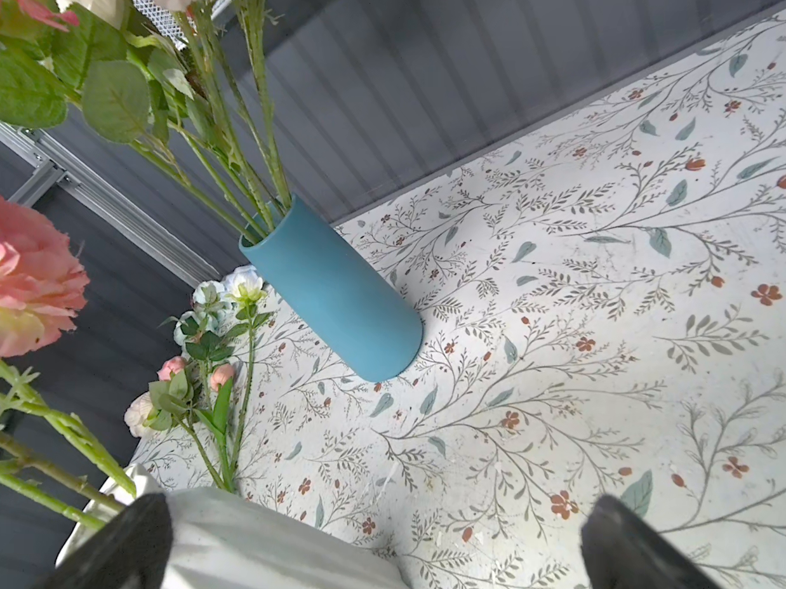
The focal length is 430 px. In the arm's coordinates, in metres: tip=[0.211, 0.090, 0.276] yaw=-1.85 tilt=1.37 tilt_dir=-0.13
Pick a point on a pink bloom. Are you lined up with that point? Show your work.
Pink bloom: at (13, 275)
Going straight down, the gripper lands: below the picture
Offset right in the picture ≈ -0.121 m
Offset up in the picture ≈ 0.090 m
Picture right, in the arm's axes = (cos(yaw), sin(yaw)) = (cos(-1.85), sin(-1.85)) = (-0.276, -0.961)
Picture up, in the arm's axes = (-sin(yaw), cos(yaw)) = (0.961, -0.276)
Move = offset right × picture right + offset up × picture up = -0.121 × (-0.276, -0.961) + 0.090 × (0.961, -0.276) = (0.120, 0.091) m
Target = tip + move = (0.211, 0.090) + (0.120, 0.091) = (0.331, 0.181) m
Length of the move = √(0.120² + 0.091²) = 0.151 m
Lined up (within 0.02 m)? 0.151 ≥ 0.02, so no
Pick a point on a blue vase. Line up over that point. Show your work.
Blue vase: at (321, 275)
Going straight down, the gripper lands: below the picture
Offset right in the picture ≈ -0.134 m
Offset up in the picture ≈ 0.265 m
Picture right, in the arm's axes = (cos(yaw), sin(yaw)) = (cos(-1.85), sin(-1.85)) = (-0.276, -0.961)
Picture up, in the arm's axes = (-sin(yaw), cos(yaw)) = (0.961, -0.276)
Move = offset right × picture right + offset up × picture up = -0.134 × (-0.276, -0.961) + 0.265 × (0.961, -0.276) = (0.292, 0.056) m
Target = tip + move = (0.211, 0.090) + (0.292, 0.056) = (0.503, 0.146) m
Length of the move = √(0.292² + 0.056²) = 0.297 m
Lined up before moving (within 0.02 m)? 0.297 ≥ 0.02, so no
